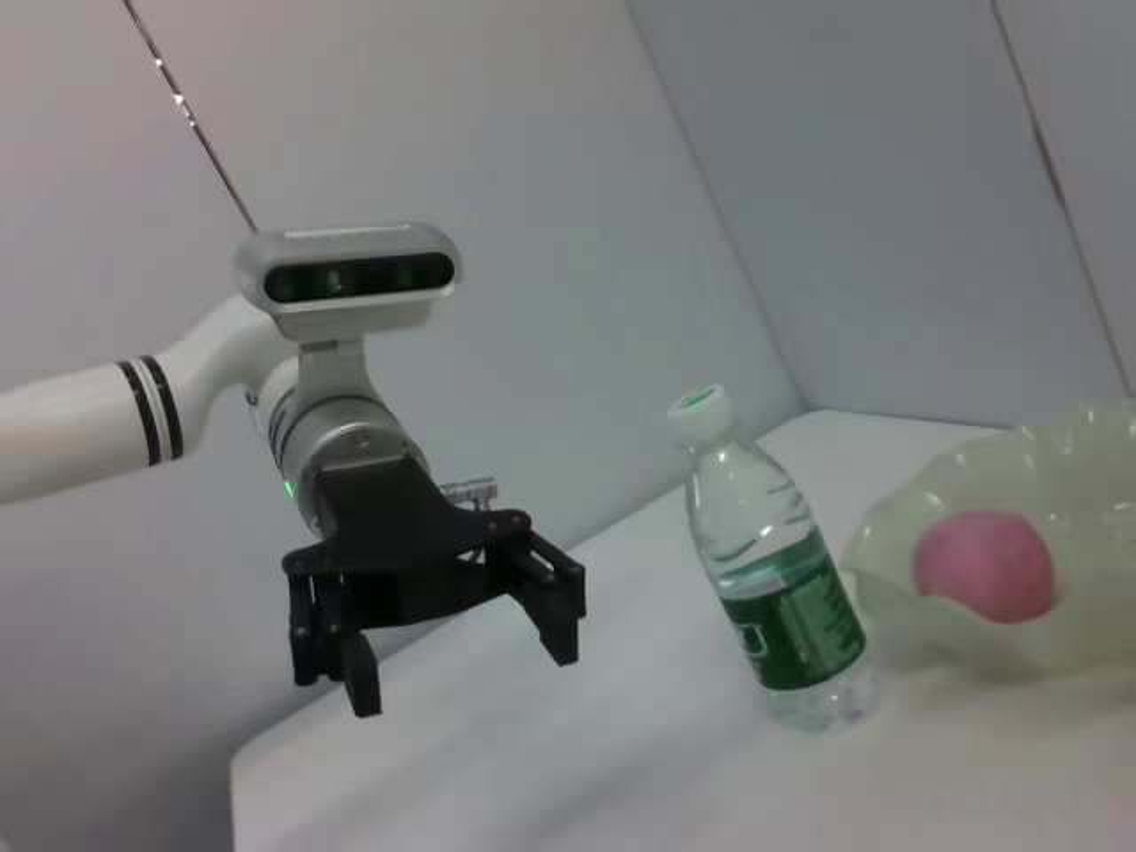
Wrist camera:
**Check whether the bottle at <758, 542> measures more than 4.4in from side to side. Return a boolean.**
False

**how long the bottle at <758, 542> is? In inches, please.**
7.1in.

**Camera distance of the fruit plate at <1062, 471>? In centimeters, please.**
60.8cm.

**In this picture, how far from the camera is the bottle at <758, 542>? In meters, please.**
0.511m.

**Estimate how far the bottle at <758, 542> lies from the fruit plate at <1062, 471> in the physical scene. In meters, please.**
0.211m.

